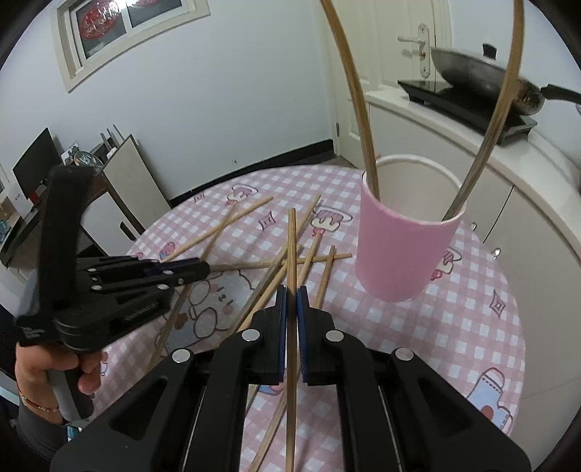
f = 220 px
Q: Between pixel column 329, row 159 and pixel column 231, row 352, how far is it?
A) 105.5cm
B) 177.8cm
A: B
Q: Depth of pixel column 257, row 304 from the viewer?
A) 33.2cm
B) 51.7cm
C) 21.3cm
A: C
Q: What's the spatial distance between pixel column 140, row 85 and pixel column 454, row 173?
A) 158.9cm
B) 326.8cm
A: A
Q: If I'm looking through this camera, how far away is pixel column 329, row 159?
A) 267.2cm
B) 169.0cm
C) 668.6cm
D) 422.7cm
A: B
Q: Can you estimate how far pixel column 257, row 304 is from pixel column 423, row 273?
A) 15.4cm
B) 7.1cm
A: A
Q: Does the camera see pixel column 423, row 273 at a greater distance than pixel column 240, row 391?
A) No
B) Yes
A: B
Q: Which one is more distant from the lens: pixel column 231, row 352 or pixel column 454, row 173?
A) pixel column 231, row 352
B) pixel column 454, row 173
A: B
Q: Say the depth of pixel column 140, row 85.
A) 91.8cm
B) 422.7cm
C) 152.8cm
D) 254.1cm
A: A
